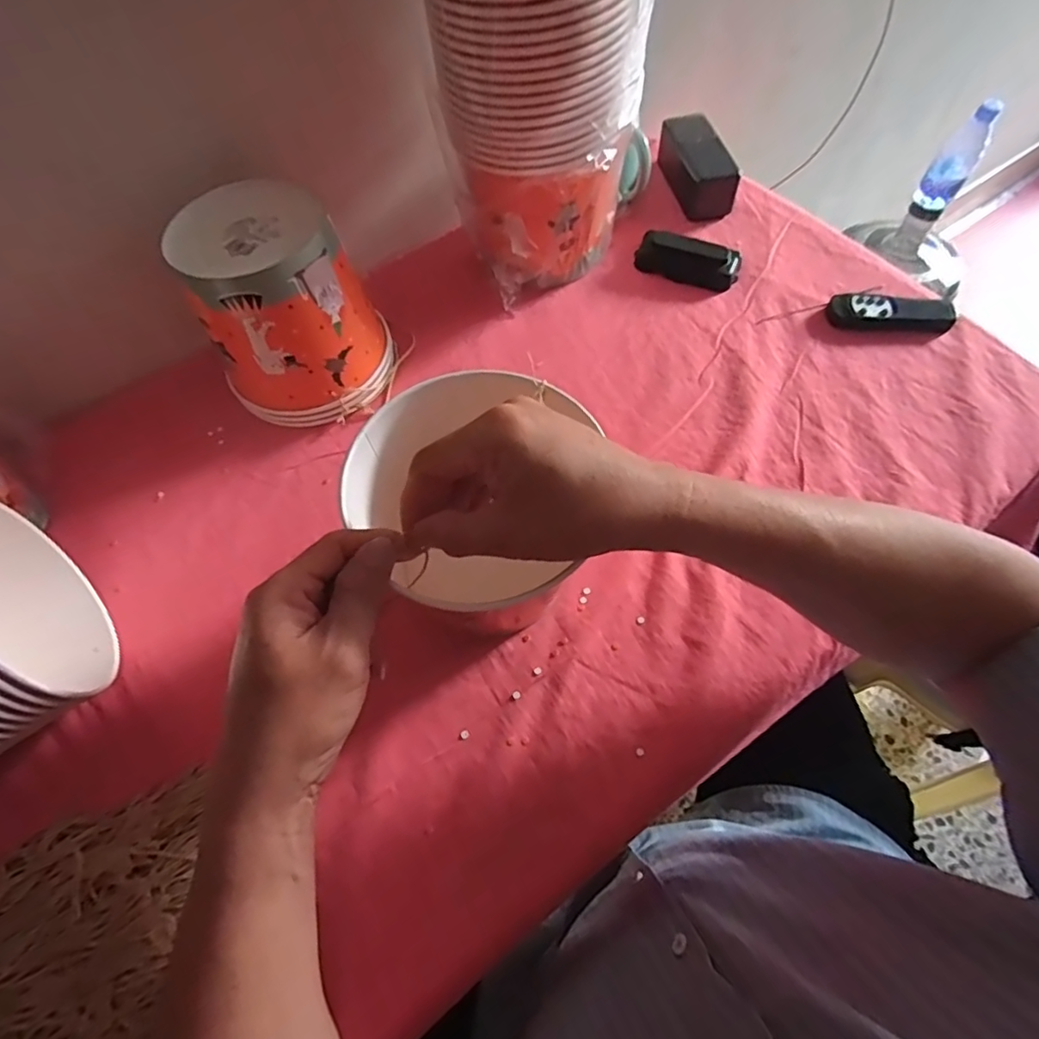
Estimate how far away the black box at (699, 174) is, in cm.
65.2
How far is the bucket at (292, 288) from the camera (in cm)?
50.4
